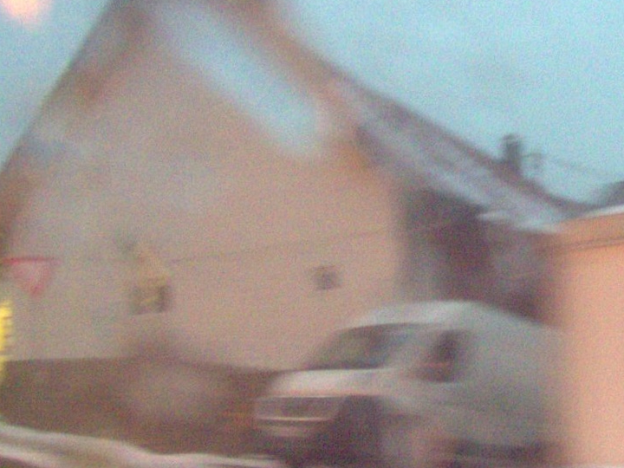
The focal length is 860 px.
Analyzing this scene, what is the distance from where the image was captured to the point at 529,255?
15.5 meters

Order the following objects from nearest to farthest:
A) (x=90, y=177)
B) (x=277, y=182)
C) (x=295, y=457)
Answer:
(x=295, y=457) → (x=277, y=182) → (x=90, y=177)

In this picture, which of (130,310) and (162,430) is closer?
(162,430)

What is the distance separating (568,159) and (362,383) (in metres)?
3.54

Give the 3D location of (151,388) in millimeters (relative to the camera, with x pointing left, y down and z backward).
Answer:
(2198, 2120, -12494)

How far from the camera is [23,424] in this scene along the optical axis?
53.7 feet

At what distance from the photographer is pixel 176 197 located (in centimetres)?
1816

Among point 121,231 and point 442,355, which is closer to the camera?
point 442,355

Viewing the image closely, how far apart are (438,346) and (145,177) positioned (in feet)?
32.3

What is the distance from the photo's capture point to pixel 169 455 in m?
11.7

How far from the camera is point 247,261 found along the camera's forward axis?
16947 millimetres

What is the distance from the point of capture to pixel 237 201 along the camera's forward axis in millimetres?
17342

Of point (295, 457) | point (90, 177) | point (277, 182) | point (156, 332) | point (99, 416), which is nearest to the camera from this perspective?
point (295, 457)

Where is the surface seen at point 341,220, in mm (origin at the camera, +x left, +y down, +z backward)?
(-553, -222, -15985)

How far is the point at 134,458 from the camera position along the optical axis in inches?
453

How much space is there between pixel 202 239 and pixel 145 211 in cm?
157

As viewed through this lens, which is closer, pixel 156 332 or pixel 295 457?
pixel 295 457

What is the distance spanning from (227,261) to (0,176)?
18.7 ft

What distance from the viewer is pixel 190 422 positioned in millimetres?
12590

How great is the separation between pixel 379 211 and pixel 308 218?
4.94ft

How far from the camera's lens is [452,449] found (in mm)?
10574

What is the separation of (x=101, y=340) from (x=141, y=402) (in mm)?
6497

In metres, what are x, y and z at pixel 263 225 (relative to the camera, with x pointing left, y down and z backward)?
(0.87, -0.13, -16.93)
